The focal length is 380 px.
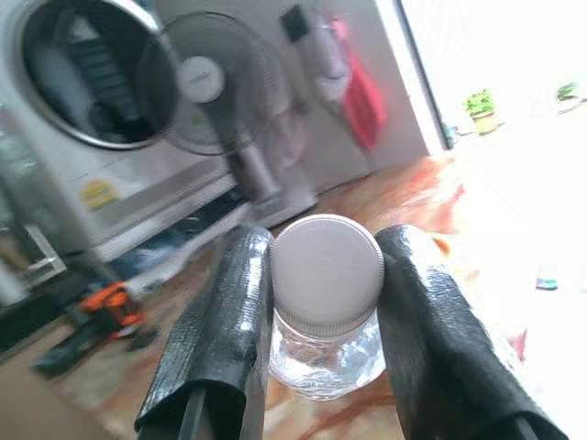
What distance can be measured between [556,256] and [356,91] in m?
0.744

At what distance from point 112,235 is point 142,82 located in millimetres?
433

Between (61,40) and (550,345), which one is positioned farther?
(61,40)

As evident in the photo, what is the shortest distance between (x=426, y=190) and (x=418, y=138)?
356 mm

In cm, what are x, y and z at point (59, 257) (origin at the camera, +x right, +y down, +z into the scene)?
(-70.4, 11.8, 108.2)

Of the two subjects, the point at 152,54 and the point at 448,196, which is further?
the point at 152,54

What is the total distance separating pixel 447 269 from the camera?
0.249 ft

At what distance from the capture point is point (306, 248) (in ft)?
0.291

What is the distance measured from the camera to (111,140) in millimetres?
1063

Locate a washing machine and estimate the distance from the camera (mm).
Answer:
(83, 120), 1019 mm

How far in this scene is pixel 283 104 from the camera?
3.810 ft

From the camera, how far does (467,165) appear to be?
740 mm

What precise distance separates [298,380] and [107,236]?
106.2 cm

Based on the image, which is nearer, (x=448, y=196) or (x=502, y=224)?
(x=502, y=224)

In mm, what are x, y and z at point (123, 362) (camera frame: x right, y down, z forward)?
(-291, 242, 611)

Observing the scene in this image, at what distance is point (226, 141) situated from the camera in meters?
0.938

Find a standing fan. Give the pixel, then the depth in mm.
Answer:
[215,92], 834 mm

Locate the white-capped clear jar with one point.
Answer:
(327,303)

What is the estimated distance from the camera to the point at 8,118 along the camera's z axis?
2.952 feet

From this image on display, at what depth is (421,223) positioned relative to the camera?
59.0 cm
